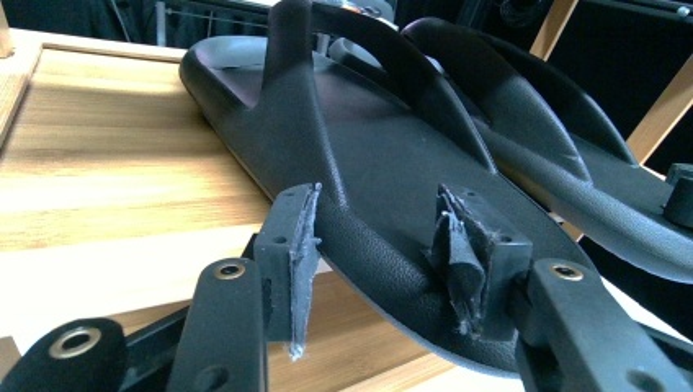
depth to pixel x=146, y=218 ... 4.8 in
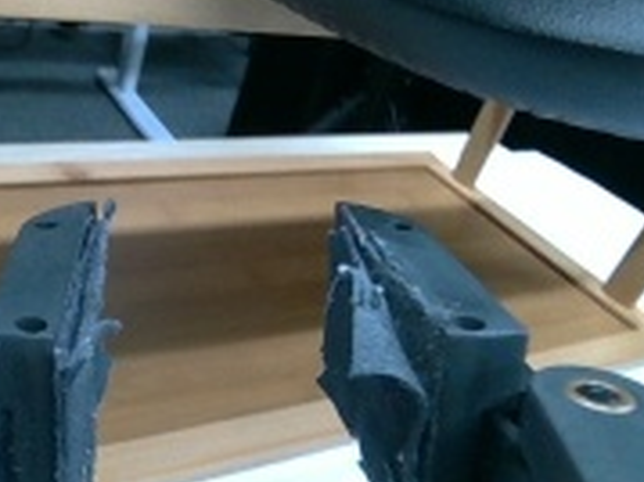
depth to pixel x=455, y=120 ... 70.3 in
